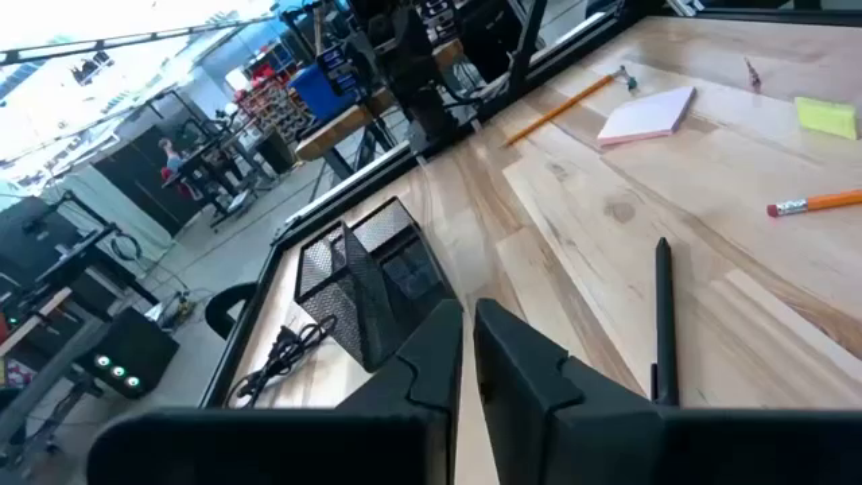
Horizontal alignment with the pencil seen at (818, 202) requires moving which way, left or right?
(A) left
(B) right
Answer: B
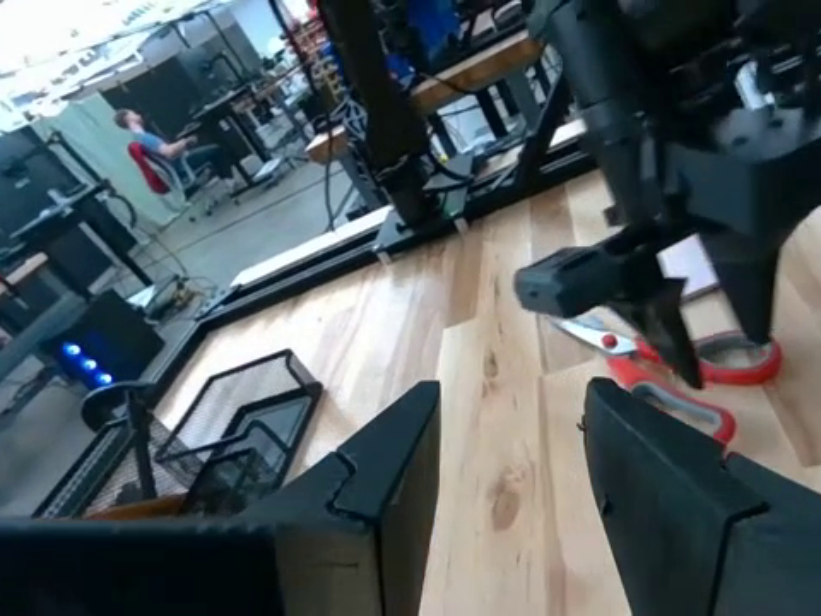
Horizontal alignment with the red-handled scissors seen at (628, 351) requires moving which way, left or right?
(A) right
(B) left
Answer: A
